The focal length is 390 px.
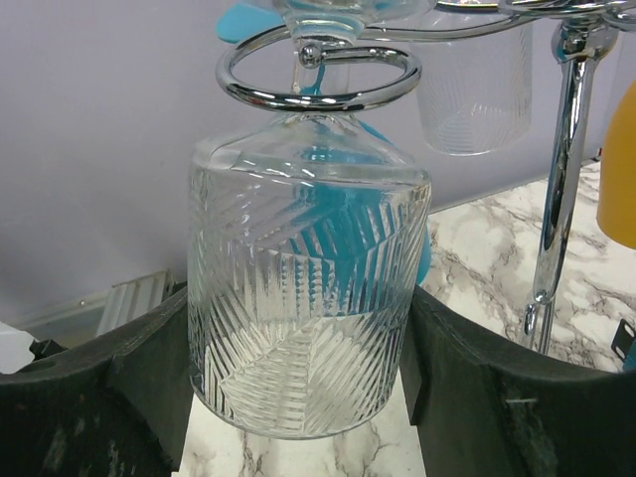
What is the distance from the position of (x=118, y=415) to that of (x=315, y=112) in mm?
85

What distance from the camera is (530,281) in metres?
0.445

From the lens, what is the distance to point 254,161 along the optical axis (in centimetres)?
9.3

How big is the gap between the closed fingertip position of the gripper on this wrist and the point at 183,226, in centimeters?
47.5

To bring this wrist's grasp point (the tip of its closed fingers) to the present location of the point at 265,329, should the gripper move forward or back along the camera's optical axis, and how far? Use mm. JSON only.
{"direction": "back", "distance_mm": 49}

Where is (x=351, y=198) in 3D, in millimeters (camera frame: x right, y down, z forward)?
(7, -10, 93)

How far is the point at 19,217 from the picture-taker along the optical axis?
523 mm

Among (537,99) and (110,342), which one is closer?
(110,342)

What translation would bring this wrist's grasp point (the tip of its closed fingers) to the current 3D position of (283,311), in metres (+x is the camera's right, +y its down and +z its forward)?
(-0.004, -0.002, -0.051)

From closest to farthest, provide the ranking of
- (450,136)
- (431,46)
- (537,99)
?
1. (431,46)
2. (450,136)
3. (537,99)

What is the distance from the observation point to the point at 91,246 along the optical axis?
22.40 inches

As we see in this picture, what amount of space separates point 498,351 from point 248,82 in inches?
18.81

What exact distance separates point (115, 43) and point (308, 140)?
451 mm

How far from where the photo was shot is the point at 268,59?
18.75 inches

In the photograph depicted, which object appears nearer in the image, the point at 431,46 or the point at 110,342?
the point at 110,342

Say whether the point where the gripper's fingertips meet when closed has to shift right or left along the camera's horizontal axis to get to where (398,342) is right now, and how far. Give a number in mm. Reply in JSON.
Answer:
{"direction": "right", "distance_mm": 29}

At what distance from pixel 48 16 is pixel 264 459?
50.0 cm

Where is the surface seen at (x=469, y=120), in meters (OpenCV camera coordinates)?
(0.091, -0.074, 0.238)

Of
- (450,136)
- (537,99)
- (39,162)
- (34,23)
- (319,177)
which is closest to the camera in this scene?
(319,177)

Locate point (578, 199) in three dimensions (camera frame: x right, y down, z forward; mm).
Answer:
(360, -59, 538)

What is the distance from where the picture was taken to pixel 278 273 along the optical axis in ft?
0.314

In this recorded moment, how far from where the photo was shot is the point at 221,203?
9.4 centimetres

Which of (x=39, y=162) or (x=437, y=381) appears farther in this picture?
(x=39, y=162)

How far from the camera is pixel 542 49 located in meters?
0.543

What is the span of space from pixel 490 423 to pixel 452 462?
0.029 metres

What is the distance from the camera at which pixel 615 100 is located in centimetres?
59.9

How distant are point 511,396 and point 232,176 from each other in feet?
0.236
